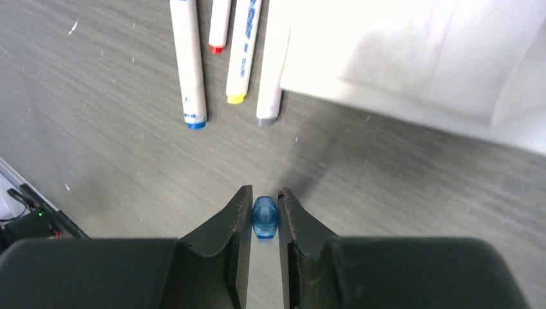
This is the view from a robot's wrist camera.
Which has the lower depth value, the white cloth located at column 412, row 51 or the yellow-tipped pen located at column 243, row 51? Answer: The white cloth is nearer.
Quick sanity check: the point at column 223, row 284 more than 3 centimetres out from the camera? (Y/N) Answer: Y.
What's the depth to the grey-tipped pen located at column 272, row 71? (in cm) Answer: The grey-tipped pen located at column 272, row 71 sits about 14.7 centimetres away.
Can you estimate how far the blue-tipped pen located at column 188, row 64 is from the light blue pen located at column 264, row 219? (in cm) Answer: About 10.9 centimetres.
farther from camera: the light blue pen located at column 264, row 219 or the point at column 329, row 136? Answer: The point at column 329, row 136, it's more distant.
Tell me how far into the scene the red-tipped pen located at column 218, row 22 sits, measured from the camera. (in cm) Answer: Its depth is about 15.4 centimetres.
Okay, how far behind the point at column 223, row 33 does the point at column 203, row 170 sit? (in cm) Answer: The point at column 203, row 170 sits 7.4 centimetres further back.
Depth-wise, the blue-tipped pen located at column 188, row 64 or the point at column 128, row 141: which comes first? Answer: The blue-tipped pen located at column 188, row 64.
